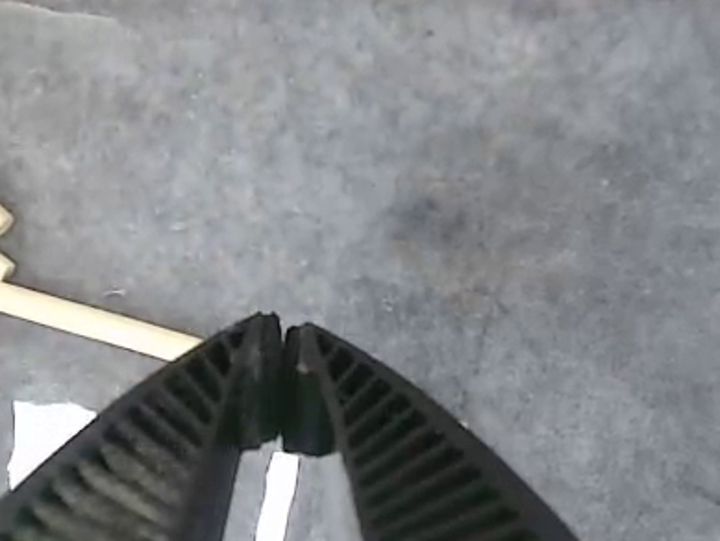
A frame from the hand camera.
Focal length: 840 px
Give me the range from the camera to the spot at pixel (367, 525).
roughly 8.9 cm
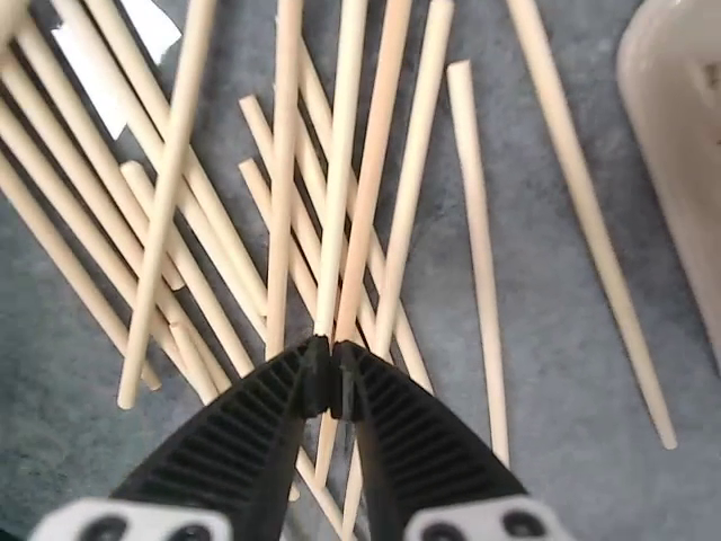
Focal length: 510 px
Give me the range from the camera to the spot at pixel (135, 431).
roughly 19.4 cm
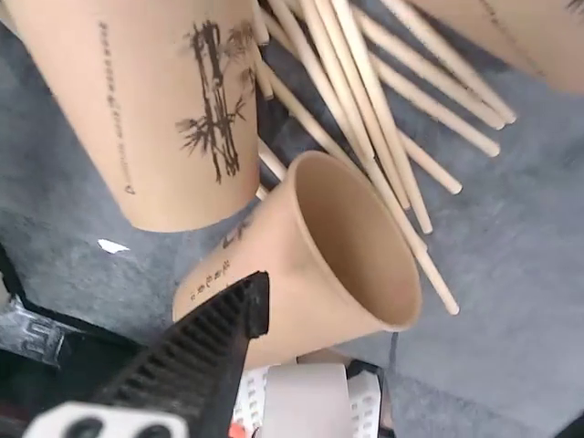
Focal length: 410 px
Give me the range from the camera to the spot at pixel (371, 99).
roughly 17.4 cm
